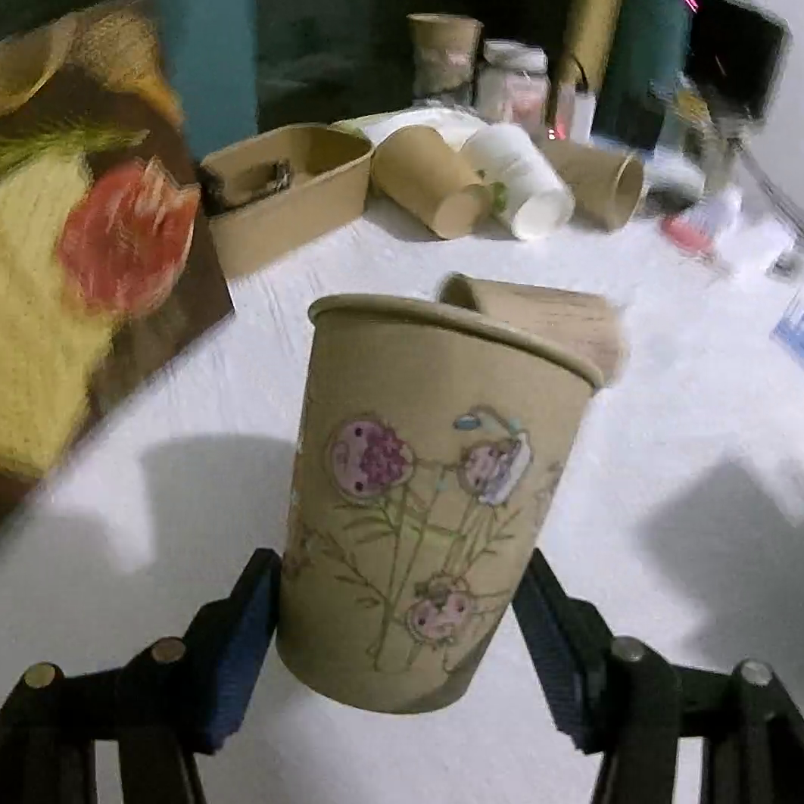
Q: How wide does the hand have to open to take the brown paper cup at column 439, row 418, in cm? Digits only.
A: 5.2
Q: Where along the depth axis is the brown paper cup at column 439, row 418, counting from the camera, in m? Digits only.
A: 0.079
